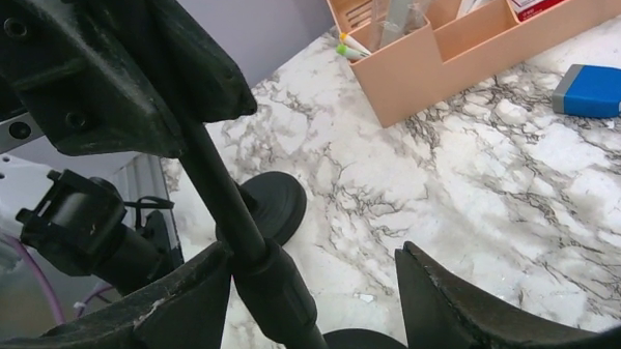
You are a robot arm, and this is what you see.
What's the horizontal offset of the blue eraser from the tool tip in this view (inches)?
Right by 8.6 in.
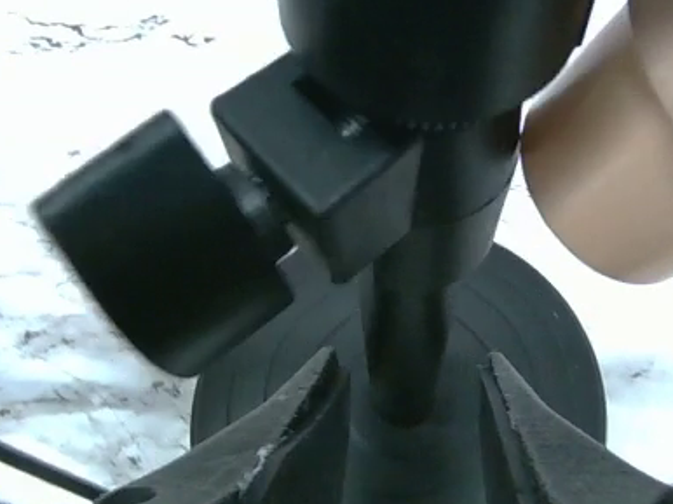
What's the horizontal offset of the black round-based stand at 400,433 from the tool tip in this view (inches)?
Left by 0.2 in.
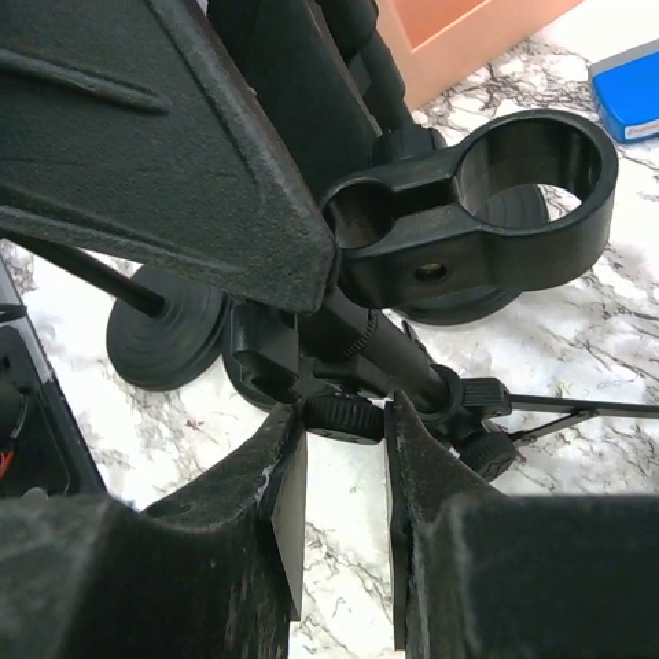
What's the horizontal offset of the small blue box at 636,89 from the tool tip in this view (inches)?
Right by 6.0 in.
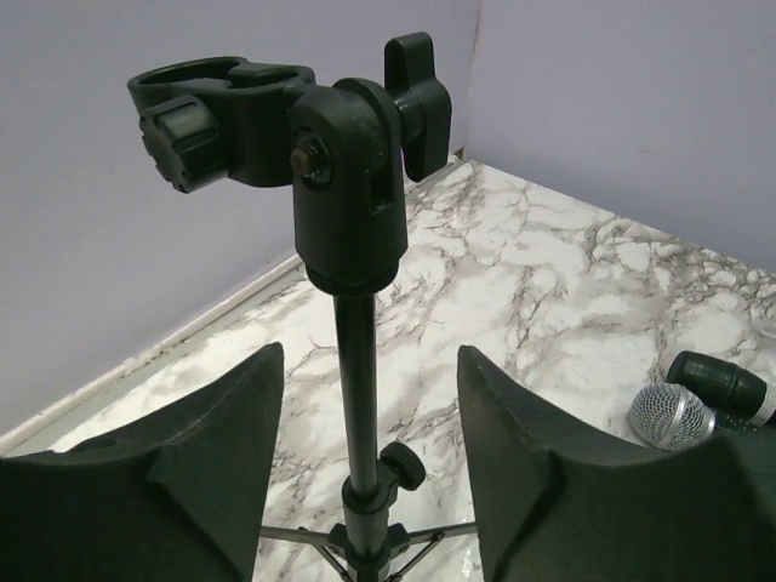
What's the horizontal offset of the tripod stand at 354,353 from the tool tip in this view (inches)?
Left by 0.1 in.
